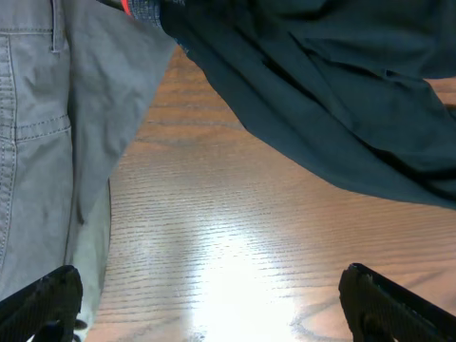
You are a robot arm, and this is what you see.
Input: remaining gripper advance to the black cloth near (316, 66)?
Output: About 22.5 centimeters, forward only.
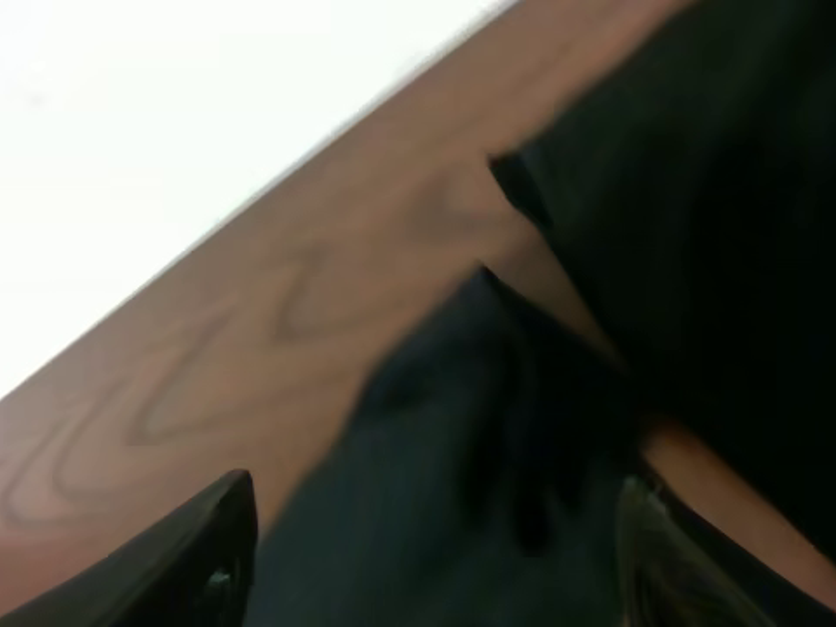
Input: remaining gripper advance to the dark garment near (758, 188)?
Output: About 7.4 centimeters, forward only.
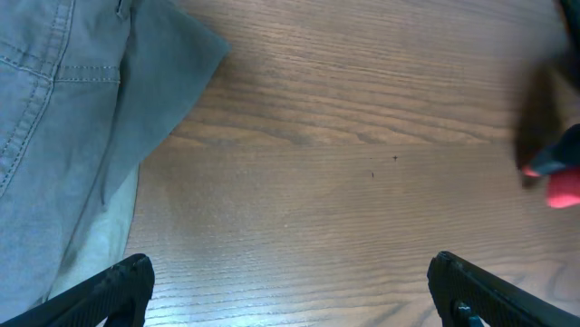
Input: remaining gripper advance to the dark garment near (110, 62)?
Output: About 13.4 centimeters, forward only.
